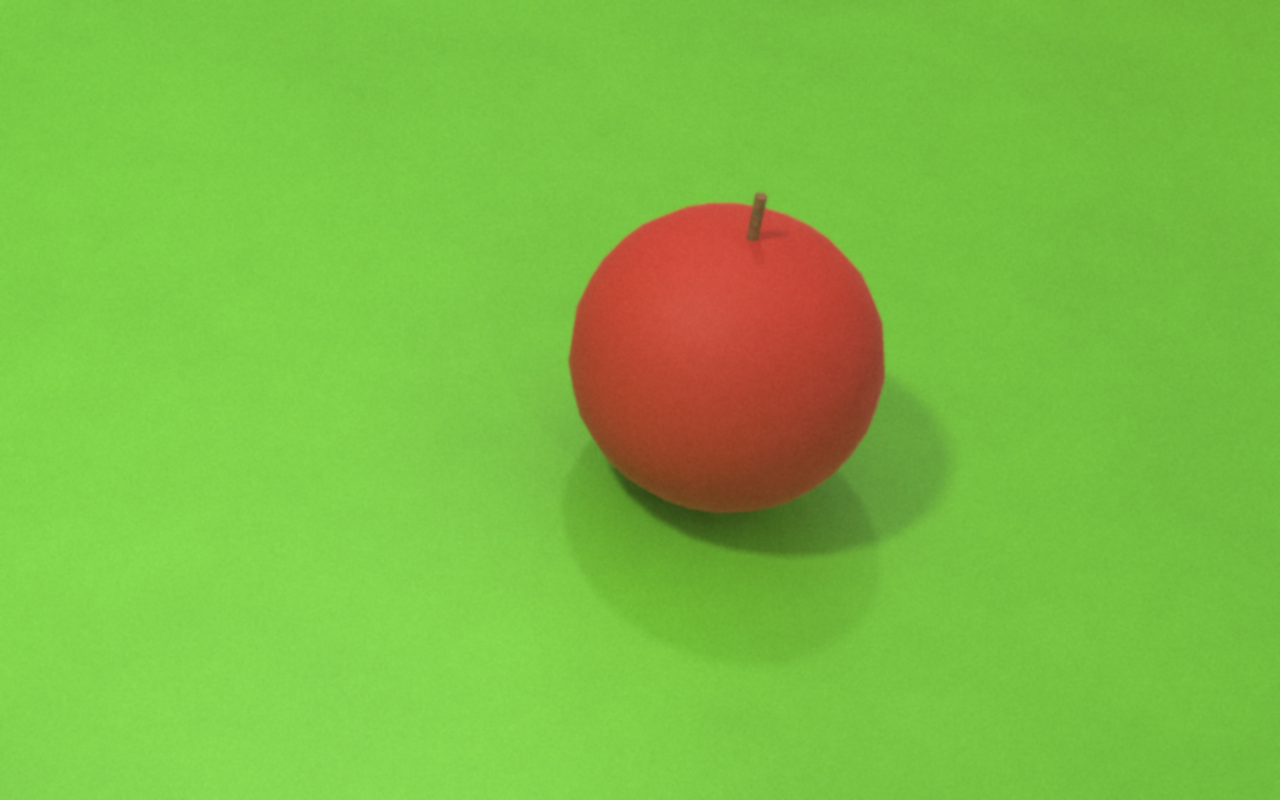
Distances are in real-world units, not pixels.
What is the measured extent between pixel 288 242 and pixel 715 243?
13.0cm

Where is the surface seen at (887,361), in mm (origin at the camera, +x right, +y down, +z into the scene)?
(59, -9, 480)

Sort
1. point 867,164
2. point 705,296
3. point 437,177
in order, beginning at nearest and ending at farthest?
point 705,296 → point 437,177 → point 867,164

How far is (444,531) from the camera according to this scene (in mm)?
412

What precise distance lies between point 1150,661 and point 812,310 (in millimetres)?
102

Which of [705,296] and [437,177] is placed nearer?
[705,296]

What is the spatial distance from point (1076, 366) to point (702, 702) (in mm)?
155

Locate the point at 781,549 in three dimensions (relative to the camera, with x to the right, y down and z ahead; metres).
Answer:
(0.030, 0.032, 0.423)

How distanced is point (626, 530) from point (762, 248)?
0.067 metres

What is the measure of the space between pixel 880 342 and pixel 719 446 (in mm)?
43

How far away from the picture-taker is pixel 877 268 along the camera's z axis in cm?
51.0

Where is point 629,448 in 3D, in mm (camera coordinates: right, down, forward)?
(-2, 10, 403)

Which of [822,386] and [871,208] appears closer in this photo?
[822,386]

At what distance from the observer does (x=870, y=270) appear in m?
0.509

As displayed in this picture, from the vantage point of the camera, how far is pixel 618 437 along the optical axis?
0.403 m

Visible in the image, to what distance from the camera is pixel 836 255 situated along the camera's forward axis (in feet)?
1.345

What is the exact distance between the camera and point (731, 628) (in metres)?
0.402

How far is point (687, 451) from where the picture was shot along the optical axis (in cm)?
39.6

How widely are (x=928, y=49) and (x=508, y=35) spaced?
0.129m

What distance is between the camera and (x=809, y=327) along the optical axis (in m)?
0.393

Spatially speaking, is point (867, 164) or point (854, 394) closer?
point (854, 394)

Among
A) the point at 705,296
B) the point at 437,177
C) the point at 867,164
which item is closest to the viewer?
the point at 705,296

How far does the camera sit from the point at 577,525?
420mm
